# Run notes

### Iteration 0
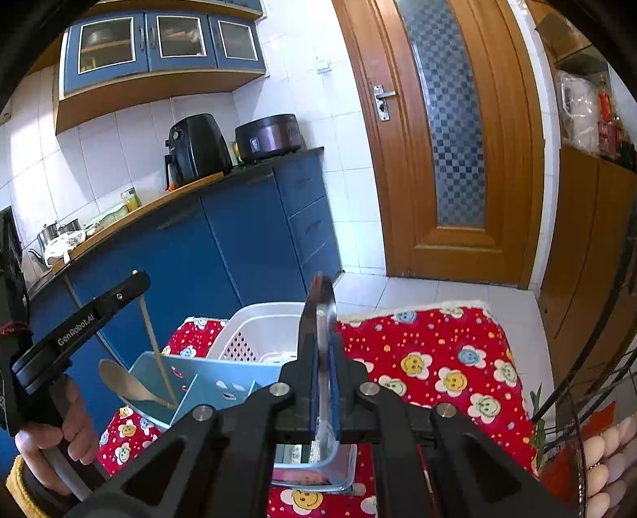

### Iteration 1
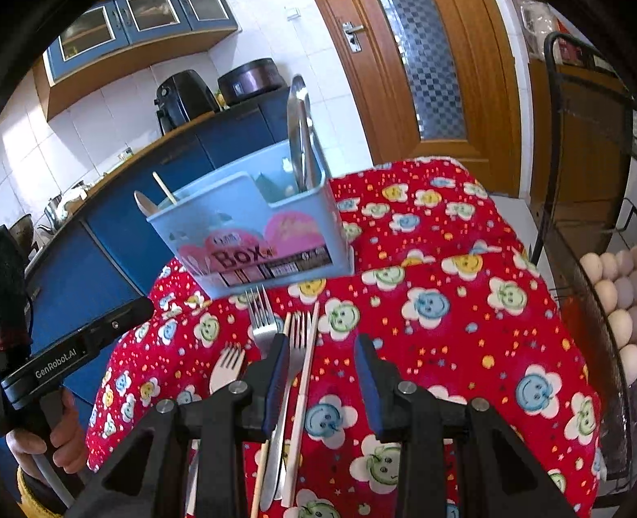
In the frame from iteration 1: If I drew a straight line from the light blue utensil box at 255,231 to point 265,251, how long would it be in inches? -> Roughly 1.0 inches
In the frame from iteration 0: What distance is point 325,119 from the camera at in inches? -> Roughly 45.4 inches

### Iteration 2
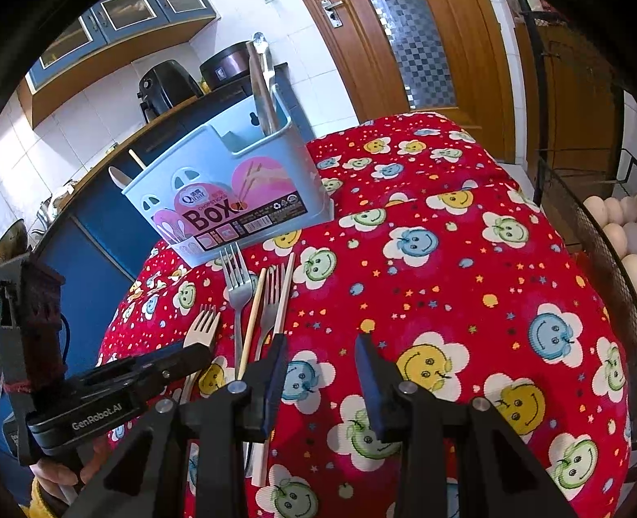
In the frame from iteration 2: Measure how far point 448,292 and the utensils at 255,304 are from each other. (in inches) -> Roughly 5.5 inches
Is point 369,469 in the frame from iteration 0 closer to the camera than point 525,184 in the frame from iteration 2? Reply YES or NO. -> YES
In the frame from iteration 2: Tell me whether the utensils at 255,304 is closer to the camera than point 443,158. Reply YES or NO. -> YES
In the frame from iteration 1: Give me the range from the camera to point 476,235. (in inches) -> Roughly 8.9 inches
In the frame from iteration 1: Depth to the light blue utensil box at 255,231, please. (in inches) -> Roughly 8.4 inches
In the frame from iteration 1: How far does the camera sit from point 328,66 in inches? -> Roughly 40.5 inches
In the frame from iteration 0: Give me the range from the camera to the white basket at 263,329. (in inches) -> Roughly 12.7 inches
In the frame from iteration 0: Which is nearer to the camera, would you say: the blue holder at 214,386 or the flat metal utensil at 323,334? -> The flat metal utensil
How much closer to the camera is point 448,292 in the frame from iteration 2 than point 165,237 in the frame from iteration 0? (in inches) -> 18.3 inches
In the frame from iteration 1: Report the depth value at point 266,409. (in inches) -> Roughly 2.7 inches
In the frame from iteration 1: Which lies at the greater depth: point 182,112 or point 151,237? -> Point 182,112
